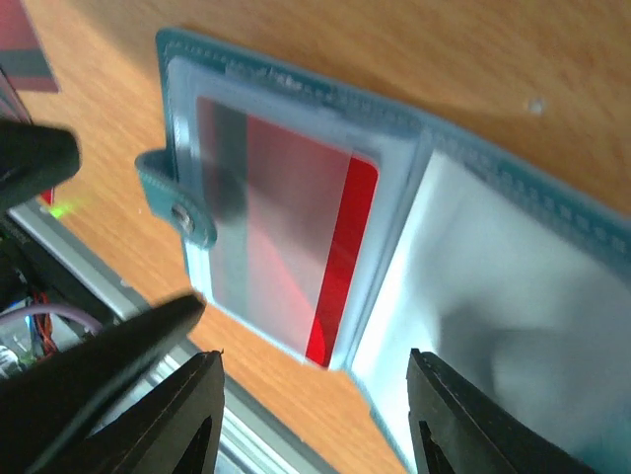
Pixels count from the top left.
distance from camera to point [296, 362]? 0.173m
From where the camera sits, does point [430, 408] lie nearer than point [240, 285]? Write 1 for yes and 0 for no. 1
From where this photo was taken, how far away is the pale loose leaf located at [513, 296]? 0.082m
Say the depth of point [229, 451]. 0.284m
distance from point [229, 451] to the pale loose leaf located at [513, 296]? 0.270m
